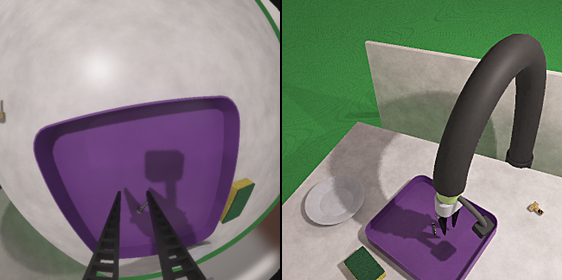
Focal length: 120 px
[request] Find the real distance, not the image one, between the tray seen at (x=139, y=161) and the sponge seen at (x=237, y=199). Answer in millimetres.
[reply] The estimated distance from the sponge seen at (x=237, y=199) to the tray seen at (x=139, y=161) is 219 mm.
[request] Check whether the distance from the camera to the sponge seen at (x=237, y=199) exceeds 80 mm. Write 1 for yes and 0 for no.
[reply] 1
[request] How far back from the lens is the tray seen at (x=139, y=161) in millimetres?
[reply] The camera sees the tray seen at (x=139, y=161) at a depth of 162 mm.
